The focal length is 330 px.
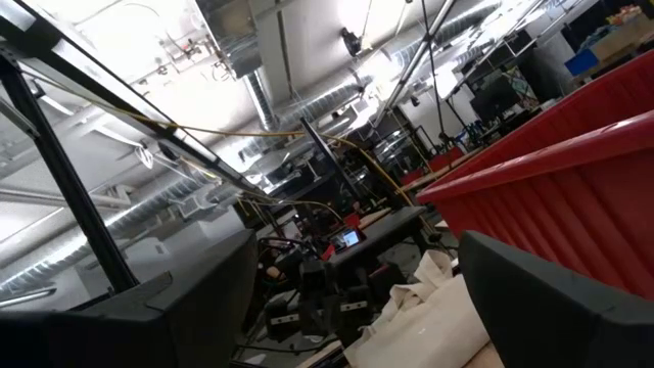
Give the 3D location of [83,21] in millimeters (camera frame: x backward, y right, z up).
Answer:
(-2120, -1567, 1046)

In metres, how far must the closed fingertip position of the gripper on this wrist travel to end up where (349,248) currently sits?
1.185

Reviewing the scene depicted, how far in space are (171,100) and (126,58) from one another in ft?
2.007

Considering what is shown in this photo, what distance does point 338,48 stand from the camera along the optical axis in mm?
3962

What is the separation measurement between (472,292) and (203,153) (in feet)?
10.528

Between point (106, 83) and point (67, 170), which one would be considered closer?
point (67, 170)

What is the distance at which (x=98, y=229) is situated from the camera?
741 millimetres

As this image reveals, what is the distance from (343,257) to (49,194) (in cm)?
363.7

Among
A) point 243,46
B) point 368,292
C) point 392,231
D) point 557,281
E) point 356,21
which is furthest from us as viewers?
point 356,21

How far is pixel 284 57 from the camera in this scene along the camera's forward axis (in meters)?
3.617

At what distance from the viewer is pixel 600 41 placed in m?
2.920

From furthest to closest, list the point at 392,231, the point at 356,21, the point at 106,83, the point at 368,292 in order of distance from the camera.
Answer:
the point at 356,21 > the point at 106,83 > the point at 392,231 > the point at 368,292

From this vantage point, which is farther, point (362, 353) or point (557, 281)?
point (362, 353)

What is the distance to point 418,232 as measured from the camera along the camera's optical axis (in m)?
1.199

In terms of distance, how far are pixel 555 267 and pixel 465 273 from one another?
0.030 meters

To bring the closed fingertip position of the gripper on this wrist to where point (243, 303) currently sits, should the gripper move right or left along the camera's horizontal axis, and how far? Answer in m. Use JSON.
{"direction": "left", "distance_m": 0.035}

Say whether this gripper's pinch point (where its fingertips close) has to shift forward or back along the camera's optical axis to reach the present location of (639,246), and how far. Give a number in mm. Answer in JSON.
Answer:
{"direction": "forward", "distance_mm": 140}

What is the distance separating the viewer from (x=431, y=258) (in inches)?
30.89

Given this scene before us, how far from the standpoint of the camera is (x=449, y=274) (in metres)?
0.746

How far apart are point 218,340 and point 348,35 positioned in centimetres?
410.1

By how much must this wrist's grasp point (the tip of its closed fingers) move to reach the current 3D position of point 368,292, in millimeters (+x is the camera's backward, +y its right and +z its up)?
(-499, 64, -178)

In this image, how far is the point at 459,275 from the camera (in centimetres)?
71.7

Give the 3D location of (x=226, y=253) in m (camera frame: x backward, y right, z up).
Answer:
(-0.086, -0.026, -0.018)

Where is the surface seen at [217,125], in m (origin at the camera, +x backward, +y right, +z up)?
(-3.801, -1.258, 0.682)

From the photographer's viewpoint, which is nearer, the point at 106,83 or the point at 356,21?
the point at 106,83

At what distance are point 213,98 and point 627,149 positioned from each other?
3.572 metres

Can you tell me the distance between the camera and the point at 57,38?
118.9 centimetres
